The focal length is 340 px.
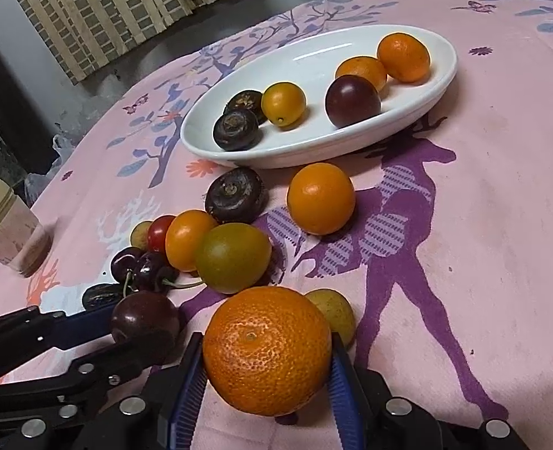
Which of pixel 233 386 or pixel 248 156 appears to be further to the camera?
pixel 248 156

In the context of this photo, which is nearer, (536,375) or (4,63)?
(536,375)

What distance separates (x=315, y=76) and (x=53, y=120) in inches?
63.41

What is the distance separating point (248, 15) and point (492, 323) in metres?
1.18

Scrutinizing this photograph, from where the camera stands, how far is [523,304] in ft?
0.38

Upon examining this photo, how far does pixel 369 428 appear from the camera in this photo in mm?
67

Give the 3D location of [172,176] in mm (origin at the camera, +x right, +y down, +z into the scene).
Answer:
(-99, -47, 316)

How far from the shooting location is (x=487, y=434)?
58 mm

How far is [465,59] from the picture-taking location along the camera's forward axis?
26.4cm

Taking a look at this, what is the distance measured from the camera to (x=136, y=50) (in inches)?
44.33

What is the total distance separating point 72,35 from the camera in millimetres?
1033

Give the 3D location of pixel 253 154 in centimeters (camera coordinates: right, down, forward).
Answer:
(-1.4, -4.4, 21.1)

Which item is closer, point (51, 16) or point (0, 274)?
point (0, 274)

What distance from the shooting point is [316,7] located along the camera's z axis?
1.808 ft

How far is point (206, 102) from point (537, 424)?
1.233ft

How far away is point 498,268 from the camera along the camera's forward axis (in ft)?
0.43

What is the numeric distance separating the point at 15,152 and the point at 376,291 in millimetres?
1739
